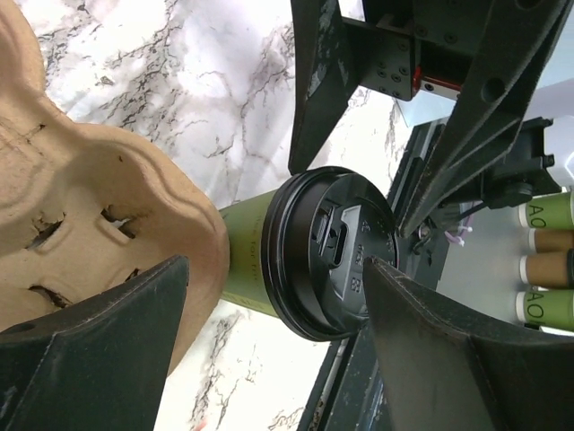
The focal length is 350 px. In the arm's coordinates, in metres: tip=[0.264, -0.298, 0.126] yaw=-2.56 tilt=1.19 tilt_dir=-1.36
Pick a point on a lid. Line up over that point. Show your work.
Lid: at (333, 251)
Spot straight below the gripper: (263, 264)
Error right in the image ≈ 0.027 m
Error up in the image ≈ 0.007 m
Image right, in the arm's axes = (cos(yaw), sin(yaw)) = (cos(-2.56), sin(-2.56)) = (-0.836, -0.549)
Image up, in the arm's axes = (-sin(yaw), cos(yaw)) = (0.549, -0.836)
Move = error right × image right + error up × image up = 0.027 × (-0.836, -0.549) + 0.007 × (0.549, -0.836) = (-0.019, -0.021) m
Target = tip + move = (0.264, -0.298) + (-0.019, -0.021) = (0.245, -0.319) m
Length of the move = √((-0.019)² + (-0.021)²) = 0.028 m
Lined up before the move (within 0.02 m)? 0.028 ≥ 0.02, so no
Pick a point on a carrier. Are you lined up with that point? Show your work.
Carrier: at (108, 206)
Spot straight below the gripper: (263, 264)
Error right in the image ≈ -0.047 m
Error up in the image ≈ 0.031 m
Image right, in the arm's axes = (cos(yaw), sin(yaw)) = (cos(-2.56), sin(-2.56)) = (-0.836, -0.549)
Image up, in the arm's axes = (-sin(yaw), cos(yaw)) = (0.549, -0.836)
Move = error right × image right + error up × image up = -0.047 × (-0.836, -0.549) + 0.031 × (0.549, -0.836) = (0.056, 0.000) m
Target = tip + move = (0.264, -0.298) + (0.056, 0.000) = (0.320, -0.298) m
Length of the move = √(0.056² + 0.000²) = 0.056 m
Lined up (within 0.02 m)? 0.056 ≥ 0.02, so no
